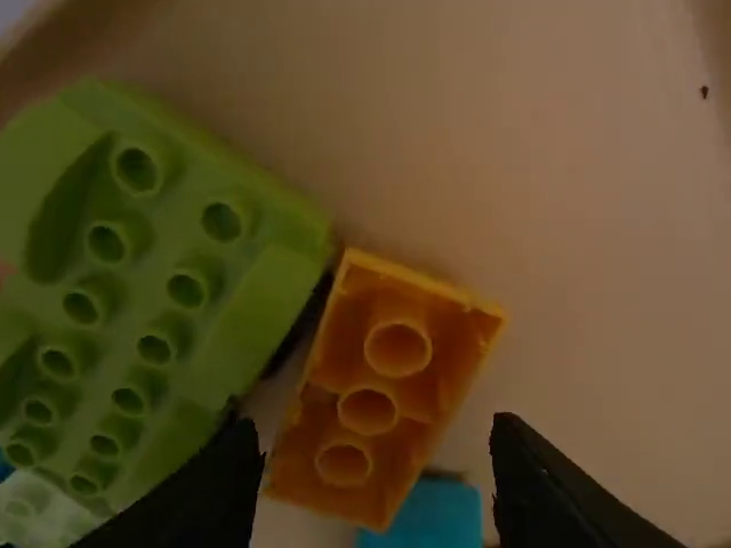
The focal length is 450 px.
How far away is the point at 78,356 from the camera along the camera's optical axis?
0.092 metres

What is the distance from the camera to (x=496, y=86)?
3.38 inches

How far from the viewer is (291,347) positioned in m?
0.112

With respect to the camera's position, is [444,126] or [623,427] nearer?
[444,126]

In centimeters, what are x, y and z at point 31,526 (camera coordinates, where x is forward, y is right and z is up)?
(11.9, -9.3, -6.7)

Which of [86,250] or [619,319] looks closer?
[86,250]

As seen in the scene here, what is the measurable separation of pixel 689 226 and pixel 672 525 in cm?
9.4

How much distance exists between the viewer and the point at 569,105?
0.283 ft

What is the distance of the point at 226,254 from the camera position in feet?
0.267

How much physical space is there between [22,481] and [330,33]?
133 millimetres

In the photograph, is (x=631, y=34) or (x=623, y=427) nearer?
(x=631, y=34)

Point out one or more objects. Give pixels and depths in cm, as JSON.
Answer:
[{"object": "upside-down orange-yellow block", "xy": [400, 348], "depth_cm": 8.7}, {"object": "blue block", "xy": [434, 514], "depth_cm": 11.8}, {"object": "green block", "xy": [149, 263], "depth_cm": 8.4}]

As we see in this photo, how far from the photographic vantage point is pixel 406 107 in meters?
0.089

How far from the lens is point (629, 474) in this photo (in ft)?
0.407

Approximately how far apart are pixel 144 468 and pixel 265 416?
0.105 ft

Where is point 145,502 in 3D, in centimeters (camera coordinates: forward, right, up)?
(6.0, -3.1, -3.1)

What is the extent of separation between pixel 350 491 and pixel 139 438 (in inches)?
1.93

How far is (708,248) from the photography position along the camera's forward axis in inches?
3.75
